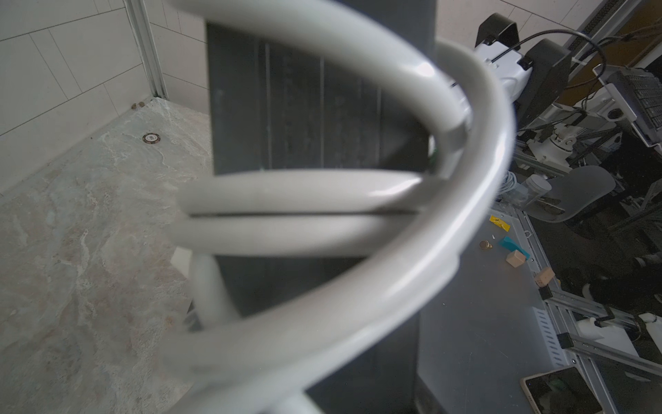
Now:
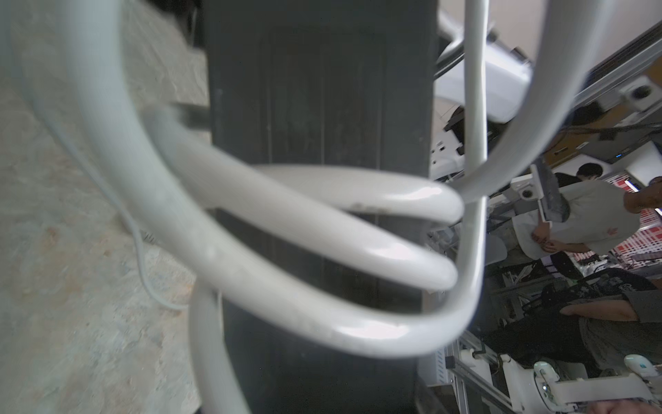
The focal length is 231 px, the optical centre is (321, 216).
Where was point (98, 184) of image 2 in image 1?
[188, 273]
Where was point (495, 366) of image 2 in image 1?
[635, 330]
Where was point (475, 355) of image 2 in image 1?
[600, 323]
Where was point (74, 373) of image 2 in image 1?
out of view
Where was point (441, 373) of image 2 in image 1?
[556, 355]
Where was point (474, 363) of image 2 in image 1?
[600, 333]
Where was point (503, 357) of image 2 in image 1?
[643, 317]
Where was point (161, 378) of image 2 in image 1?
out of view
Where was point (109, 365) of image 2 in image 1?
out of view
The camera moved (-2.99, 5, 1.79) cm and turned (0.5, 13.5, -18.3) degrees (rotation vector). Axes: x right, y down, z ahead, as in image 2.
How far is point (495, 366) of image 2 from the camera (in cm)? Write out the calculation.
In image 1: (635, 330)
Lens distortion: small, but non-square pixels can throw off triangulation
Depth by eye ≈ 74.2 cm
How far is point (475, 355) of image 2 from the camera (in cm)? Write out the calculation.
In image 1: (600, 323)
Lens distortion: small, but non-square pixels can throw off triangulation
Depth by eye ≈ 69.2 cm
